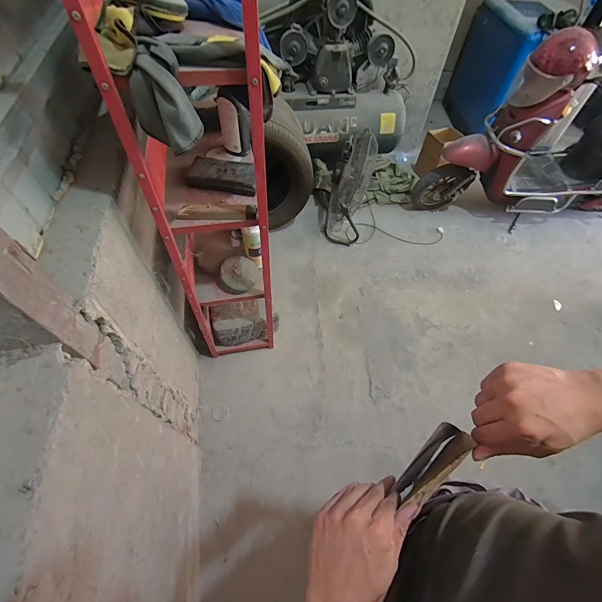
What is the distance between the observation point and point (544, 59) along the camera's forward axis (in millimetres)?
1335

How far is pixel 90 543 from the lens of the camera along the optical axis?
0.530 m

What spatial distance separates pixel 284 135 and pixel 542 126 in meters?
1.224

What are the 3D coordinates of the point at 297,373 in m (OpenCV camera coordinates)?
(-0.014, 0.336, 1.475)

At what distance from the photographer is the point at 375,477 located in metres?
1.228

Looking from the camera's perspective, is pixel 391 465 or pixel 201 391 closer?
pixel 391 465

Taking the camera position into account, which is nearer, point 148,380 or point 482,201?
point 148,380

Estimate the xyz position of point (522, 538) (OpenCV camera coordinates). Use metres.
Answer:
(0.204, 0.219, 0.294)

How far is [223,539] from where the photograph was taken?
1089 mm

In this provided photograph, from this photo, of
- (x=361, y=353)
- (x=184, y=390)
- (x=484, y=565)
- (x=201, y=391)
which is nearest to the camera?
(x=484, y=565)

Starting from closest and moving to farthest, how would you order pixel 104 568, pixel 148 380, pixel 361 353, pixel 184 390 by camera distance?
pixel 104 568 < pixel 148 380 < pixel 184 390 < pixel 361 353

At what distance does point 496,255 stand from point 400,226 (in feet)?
1.981

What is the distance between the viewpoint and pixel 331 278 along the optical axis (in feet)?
5.924

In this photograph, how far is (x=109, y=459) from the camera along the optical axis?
62.8 centimetres

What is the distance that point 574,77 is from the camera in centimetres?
135.8

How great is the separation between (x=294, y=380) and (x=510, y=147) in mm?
1615

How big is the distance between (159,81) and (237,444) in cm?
120.4

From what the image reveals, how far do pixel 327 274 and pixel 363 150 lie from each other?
0.695 metres

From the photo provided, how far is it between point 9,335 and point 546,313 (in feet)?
7.169

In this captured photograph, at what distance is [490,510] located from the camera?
365 millimetres

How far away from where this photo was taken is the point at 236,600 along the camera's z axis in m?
0.980

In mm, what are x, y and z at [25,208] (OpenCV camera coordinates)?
(-591, -198, 685)

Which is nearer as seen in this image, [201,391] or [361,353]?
[201,391]
